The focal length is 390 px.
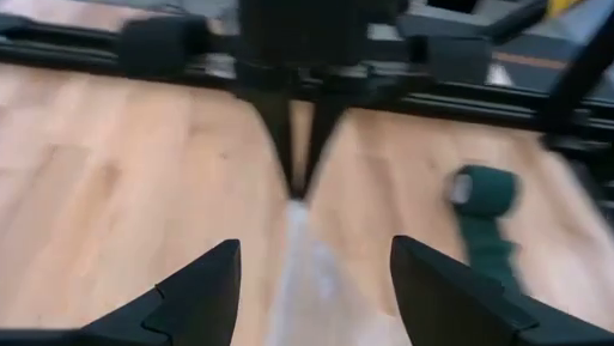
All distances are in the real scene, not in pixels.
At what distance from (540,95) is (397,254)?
1.695ft

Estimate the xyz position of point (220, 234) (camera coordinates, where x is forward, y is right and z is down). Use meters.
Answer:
(0.325, -0.074, 0.052)

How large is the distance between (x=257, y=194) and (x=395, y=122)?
0.21m

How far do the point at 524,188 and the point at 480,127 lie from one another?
0.10m

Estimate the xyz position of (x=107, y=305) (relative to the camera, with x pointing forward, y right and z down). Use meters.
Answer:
(0.264, -0.143, 0.095)

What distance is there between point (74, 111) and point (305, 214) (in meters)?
0.26

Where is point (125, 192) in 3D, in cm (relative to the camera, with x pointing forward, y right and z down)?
(33.5, -16.2, 1.7)

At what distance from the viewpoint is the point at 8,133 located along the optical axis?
0.35 meters

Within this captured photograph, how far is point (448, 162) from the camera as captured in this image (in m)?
0.45

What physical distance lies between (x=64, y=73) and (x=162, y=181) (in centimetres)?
20.3

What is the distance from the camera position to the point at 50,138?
1.184 feet

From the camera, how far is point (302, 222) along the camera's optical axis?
1.149ft

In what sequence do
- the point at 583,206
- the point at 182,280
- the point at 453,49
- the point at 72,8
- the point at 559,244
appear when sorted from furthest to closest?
the point at 72,8 → the point at 583,206 → the point at 559,244 → the point at 453,49 → the point at 182,280

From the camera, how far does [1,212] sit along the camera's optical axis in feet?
0.97

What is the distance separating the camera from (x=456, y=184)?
0.40m

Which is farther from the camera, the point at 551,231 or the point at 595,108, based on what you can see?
the point at 595,108

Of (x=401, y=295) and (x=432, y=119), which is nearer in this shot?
(x=401, y=295)

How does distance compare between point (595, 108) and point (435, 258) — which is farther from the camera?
point (595, 108)

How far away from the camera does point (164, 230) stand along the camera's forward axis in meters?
0.32

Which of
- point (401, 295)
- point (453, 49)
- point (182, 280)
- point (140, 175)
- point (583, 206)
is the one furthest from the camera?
point (583, 206)

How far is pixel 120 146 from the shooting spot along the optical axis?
370mm

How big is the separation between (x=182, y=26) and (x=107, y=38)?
0.34m

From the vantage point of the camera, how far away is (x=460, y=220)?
0.39m
